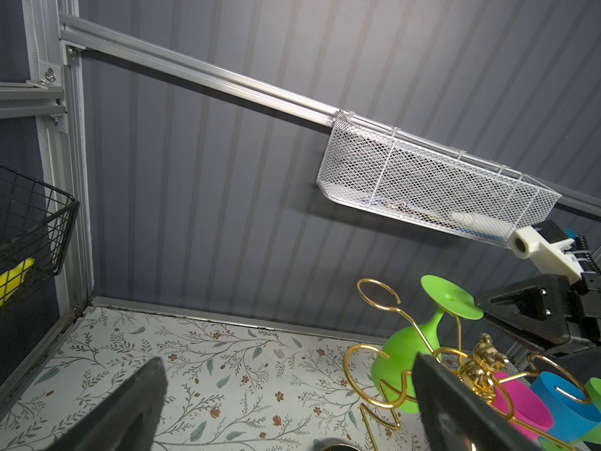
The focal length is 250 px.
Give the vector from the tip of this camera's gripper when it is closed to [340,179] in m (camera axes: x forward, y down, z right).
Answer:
(0.285, -0.114, 0.063)

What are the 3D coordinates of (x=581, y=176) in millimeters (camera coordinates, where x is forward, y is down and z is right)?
(577, -100, 611)

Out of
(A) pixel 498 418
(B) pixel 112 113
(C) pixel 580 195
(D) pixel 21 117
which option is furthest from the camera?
(C) pixel 580 195

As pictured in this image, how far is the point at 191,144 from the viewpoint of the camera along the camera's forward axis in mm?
447

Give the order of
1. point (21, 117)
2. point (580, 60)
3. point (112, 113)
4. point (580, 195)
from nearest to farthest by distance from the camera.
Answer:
point (21, 117)
point (112, 113)
point (580, 60)
point (580, 195)

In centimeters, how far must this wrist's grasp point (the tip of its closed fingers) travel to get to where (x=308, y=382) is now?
48.7

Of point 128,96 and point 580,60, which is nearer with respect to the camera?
point 128,96

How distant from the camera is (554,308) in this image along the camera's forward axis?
0.913 ft

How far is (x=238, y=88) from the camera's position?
39.8 centimetres

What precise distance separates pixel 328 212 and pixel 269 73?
0.876 ft

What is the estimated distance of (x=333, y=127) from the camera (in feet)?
1.398

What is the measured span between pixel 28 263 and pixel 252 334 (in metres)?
0.423

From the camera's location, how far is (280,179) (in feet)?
1.627

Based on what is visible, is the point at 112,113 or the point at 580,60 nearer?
the point at 112,113

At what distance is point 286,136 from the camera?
0.463 meters

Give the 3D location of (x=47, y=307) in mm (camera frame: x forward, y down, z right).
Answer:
(462, 147, -486)

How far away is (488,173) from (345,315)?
17.16 inches

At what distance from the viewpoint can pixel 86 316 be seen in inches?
19.03

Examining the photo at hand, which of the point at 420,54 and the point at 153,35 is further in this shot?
the point at 420,54

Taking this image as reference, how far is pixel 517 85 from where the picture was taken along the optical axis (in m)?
0.472

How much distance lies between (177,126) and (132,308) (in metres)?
0.375

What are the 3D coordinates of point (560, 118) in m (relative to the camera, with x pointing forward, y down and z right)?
(0.510, -0.194, 0.501)

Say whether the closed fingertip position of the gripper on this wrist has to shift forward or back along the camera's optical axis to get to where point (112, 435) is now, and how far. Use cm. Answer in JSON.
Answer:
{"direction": "back", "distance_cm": 3.0}

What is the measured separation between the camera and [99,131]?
1.372ft

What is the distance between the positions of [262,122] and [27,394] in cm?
53.5

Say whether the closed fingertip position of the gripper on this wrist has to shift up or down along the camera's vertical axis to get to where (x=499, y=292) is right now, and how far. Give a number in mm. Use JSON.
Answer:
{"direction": "down", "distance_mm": 23}
